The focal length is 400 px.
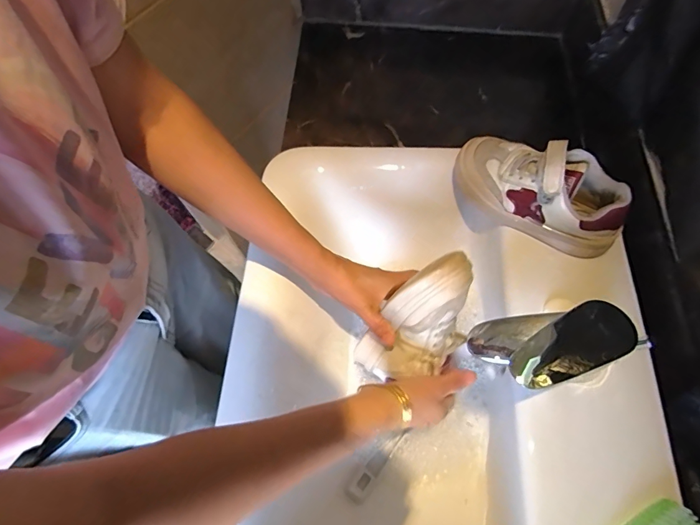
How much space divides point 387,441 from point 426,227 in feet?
0.963

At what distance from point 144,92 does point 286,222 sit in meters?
0.158

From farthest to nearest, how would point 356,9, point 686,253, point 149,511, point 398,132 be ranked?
point 356,9
point 398,132
point 686,253
point 149,511

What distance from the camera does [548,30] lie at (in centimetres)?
72.6

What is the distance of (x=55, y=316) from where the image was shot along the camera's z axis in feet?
0.640

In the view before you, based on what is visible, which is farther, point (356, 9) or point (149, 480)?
point (356, 9)

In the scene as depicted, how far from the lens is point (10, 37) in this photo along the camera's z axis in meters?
0.178

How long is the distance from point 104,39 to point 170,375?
13.59 inches

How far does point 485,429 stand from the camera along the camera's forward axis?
0.491 metres

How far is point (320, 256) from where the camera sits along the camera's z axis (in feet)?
1.339

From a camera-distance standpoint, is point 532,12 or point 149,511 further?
point 532,12

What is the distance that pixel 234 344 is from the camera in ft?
1.439

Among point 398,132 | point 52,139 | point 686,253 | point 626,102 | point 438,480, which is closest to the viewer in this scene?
point 52,139

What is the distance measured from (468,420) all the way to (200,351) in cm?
39.2

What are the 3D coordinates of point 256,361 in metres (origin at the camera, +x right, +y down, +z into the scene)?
(-0.101, 0.108, 0.440)

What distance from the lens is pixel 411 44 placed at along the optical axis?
78.4 centimetres

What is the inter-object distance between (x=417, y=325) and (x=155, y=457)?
23.3 cm

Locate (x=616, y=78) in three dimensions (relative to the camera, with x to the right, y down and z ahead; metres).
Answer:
(0.356, -0.245, 0.539)

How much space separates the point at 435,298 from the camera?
0.359 meters

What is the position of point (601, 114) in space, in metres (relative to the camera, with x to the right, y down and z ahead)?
(0.370, -0.217, 0.593)

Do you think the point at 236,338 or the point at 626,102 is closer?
the point at 236,338

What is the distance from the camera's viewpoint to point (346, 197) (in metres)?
0.552

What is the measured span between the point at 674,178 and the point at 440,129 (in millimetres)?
355
